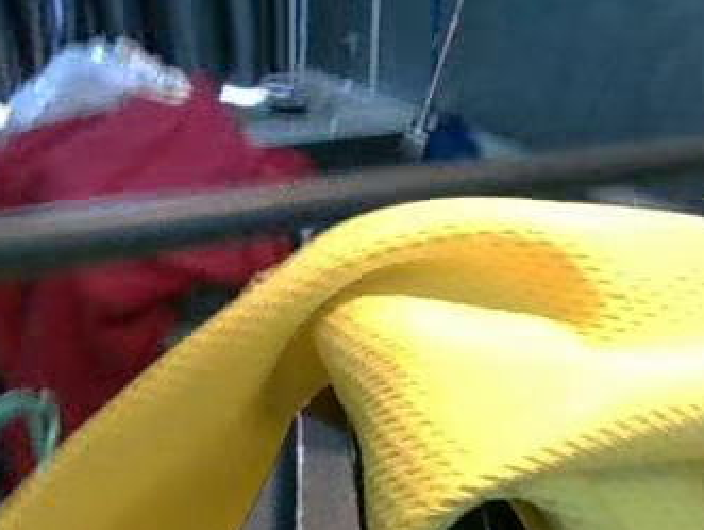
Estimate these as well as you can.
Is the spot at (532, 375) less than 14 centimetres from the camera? Yes.
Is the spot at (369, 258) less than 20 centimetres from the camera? Yes.
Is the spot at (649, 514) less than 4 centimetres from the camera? No.
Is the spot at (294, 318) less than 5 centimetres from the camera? No.
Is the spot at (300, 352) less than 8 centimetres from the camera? No.
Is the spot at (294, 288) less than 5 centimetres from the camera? No.
